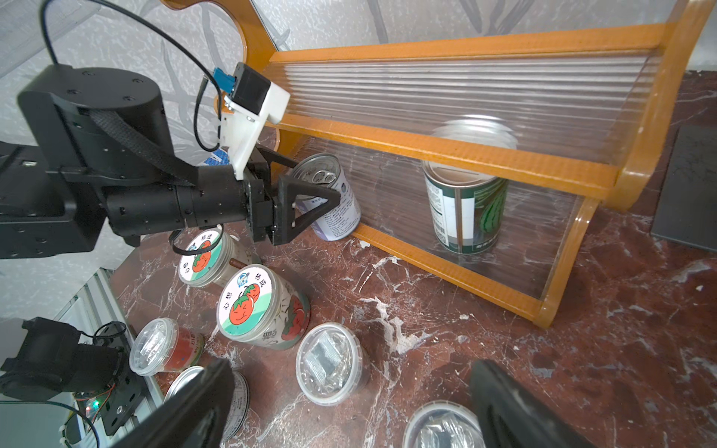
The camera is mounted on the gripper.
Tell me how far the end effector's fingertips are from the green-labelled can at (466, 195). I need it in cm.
My estimate: 16.8 centimetres.
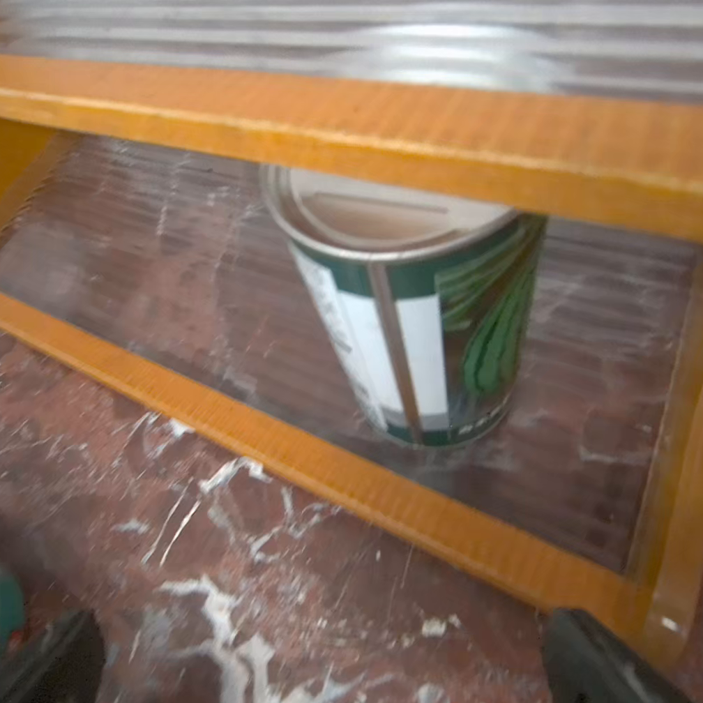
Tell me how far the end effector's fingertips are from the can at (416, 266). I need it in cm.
My estimate: 7.4 centimetres.
